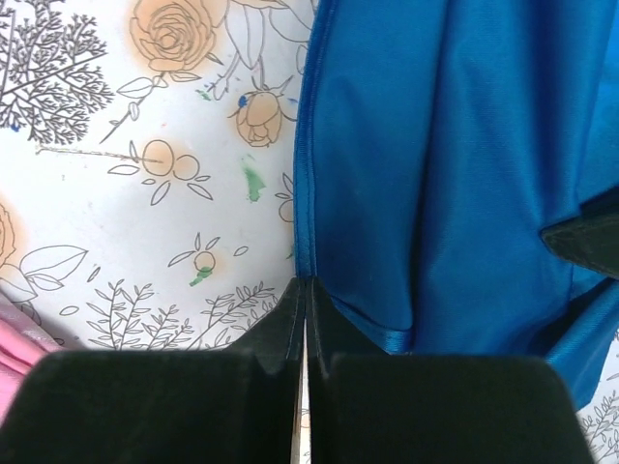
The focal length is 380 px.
Question: Does the spot at pixel (574, 257) sit beyond the 10 centimetres mark from the camera?
1: Yes 2: No
Answer: 1: Yes

Question: Does the spot at pixel (344, 304) sit beyond the 40 centimetres mark from the camera?
1: Yes 2: No
Answer: 2: No

Question: Does the spot at pixel (356, 199) sit beyond the 7 centimetres mark from the camera?
1: No 2: Yes
Answer: 2: Yes

